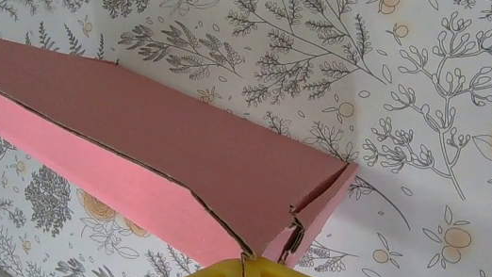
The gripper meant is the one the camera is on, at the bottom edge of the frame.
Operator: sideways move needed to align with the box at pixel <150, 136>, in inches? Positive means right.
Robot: -1.4
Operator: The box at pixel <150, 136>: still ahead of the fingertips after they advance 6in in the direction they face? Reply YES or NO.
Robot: NO
